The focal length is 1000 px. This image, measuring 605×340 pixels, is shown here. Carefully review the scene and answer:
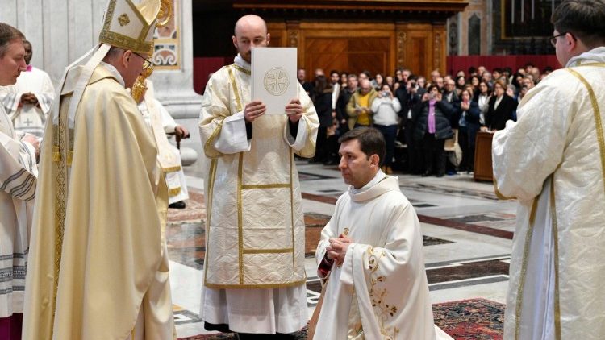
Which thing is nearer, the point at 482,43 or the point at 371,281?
the point at 371,281

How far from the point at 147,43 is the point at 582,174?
1751 millimetres

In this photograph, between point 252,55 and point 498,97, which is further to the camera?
point 498,97

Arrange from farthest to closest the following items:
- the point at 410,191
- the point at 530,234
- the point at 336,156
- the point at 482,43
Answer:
the point at 482,43, the point at 336,156, the point at 410,191, the point at 530,234

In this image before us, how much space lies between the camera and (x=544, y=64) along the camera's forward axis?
2589cm

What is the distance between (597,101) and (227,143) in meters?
2.15

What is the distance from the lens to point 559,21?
148 inches

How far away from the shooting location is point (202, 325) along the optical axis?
5922 millimetres

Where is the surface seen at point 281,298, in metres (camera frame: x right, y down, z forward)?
(-0.12, 0.70, 5.42)

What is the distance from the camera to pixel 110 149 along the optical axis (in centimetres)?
380

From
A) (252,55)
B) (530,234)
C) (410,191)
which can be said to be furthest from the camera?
(410,191)

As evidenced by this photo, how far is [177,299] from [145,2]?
3.08 meters

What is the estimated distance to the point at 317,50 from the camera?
71.9 feet

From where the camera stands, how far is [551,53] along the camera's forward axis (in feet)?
88.1

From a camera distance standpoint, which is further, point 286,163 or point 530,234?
point 286,163

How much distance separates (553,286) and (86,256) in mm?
1766

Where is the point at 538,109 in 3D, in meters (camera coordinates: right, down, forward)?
(0.88, -0.22, 3.72)

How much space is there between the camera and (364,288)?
4.16 m

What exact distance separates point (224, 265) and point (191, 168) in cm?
970

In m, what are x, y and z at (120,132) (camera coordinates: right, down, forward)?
(-0.69, -0.14, 3.82)

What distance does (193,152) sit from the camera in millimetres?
13922

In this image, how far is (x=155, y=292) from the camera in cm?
399

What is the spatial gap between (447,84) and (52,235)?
38.5ft
